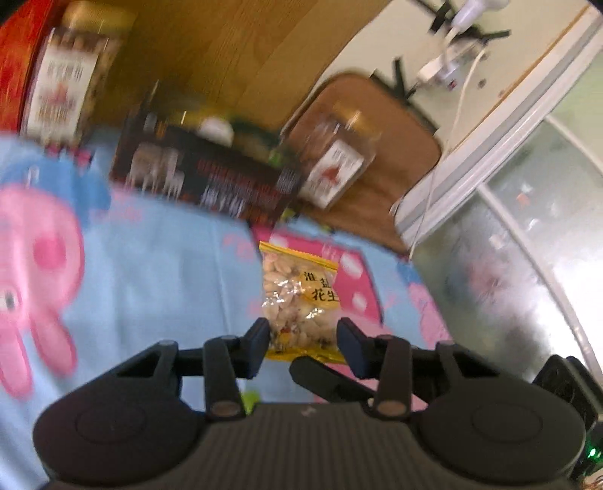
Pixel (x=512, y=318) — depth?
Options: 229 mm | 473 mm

473 mm

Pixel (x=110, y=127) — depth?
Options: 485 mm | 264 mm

264 mm

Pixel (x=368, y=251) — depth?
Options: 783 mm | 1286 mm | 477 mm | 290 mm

477 mm

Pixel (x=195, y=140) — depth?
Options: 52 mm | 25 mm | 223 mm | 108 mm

223 mm

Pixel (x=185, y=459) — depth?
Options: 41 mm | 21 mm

41 mm

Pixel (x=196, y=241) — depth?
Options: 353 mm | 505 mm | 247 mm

247 mm

